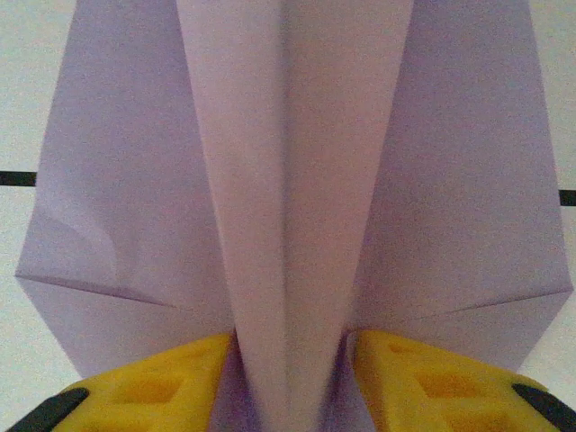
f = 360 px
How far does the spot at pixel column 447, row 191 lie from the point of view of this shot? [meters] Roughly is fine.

0.09 meters

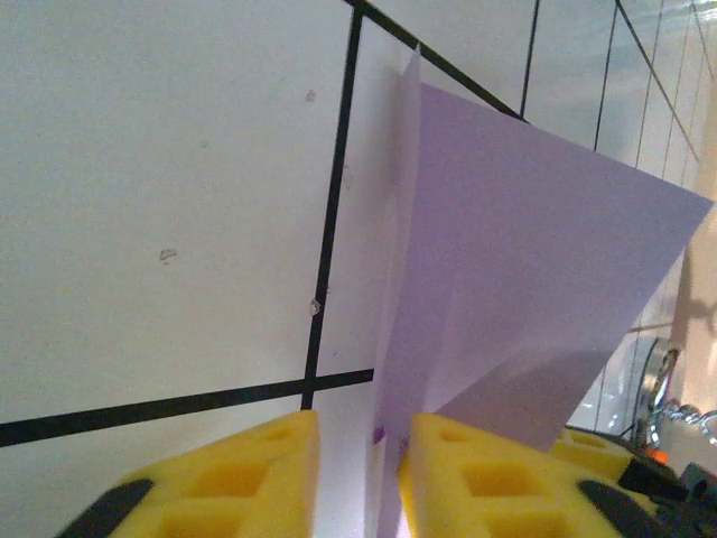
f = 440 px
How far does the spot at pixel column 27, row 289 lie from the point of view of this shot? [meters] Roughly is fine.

0.07 meters

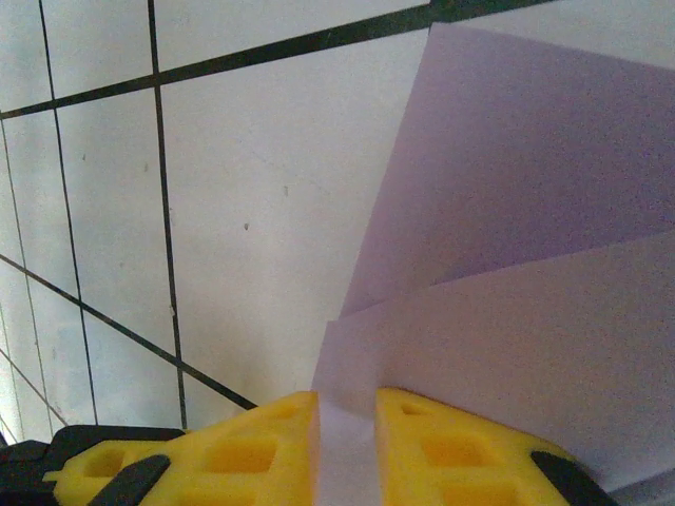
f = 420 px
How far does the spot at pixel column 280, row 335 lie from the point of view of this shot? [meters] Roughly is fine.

0.11 meters

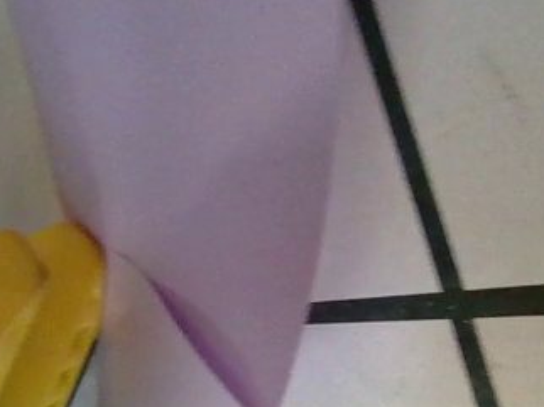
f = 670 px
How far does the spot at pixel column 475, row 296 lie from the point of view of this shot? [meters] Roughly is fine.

0.09 meters

